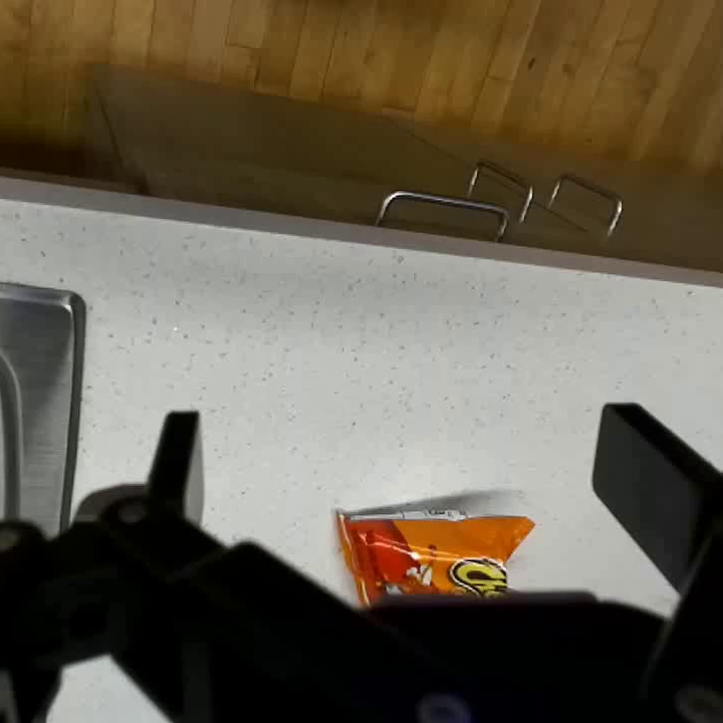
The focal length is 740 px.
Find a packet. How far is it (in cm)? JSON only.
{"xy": [435, 552], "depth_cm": 46.9}
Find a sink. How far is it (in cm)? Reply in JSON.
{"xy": [43, 351], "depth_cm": 37.5}
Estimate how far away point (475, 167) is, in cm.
80.2
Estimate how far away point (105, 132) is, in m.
0.768
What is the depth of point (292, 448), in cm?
45.6
